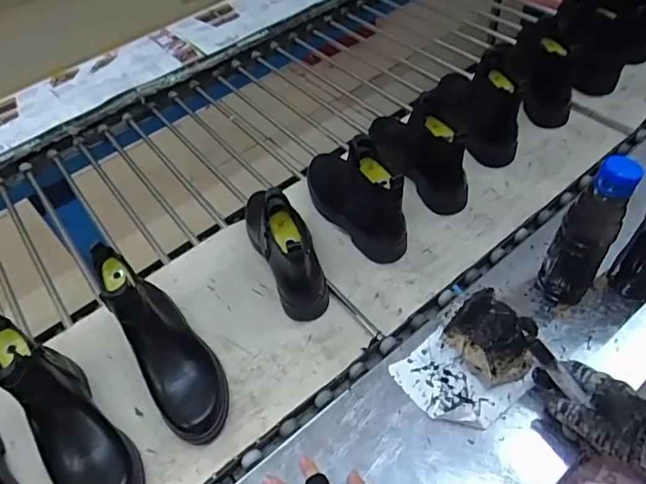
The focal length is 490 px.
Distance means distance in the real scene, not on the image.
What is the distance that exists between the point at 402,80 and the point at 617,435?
2.692 feet

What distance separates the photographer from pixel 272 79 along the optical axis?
1121 mm

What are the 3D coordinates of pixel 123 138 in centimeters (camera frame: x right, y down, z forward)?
(-43.0, -22.3, 106.4)

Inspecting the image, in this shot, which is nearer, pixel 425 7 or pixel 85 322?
pixel 85 322

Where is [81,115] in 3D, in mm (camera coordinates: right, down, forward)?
(-509, -268, 1041)

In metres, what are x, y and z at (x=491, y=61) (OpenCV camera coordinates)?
(0.292, -0.315, 0.858)

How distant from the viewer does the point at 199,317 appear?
29.01 inches

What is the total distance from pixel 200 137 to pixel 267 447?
0.66m

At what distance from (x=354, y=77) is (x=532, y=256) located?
599 millimetres

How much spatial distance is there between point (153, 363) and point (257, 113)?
606 mm

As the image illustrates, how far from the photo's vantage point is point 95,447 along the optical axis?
575 mm

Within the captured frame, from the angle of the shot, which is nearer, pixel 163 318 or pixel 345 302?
pixel 163 318

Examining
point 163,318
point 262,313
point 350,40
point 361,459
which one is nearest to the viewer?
point 361,459

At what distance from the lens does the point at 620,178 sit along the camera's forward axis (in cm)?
52.0

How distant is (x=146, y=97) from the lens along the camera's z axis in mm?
1083

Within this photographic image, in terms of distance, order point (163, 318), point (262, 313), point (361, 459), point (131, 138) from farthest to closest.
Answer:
point (131, 138), point (262, 313), point (163, 318), point (361, 459)

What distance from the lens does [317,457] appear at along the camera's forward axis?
0.57m

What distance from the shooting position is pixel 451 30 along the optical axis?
1.16 metres

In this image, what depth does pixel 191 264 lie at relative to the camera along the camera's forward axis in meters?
0.80

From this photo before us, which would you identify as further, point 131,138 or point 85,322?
point 131,138

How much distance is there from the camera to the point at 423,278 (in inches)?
29.44

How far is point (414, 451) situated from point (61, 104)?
1007mm

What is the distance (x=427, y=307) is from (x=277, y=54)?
30.74 inches
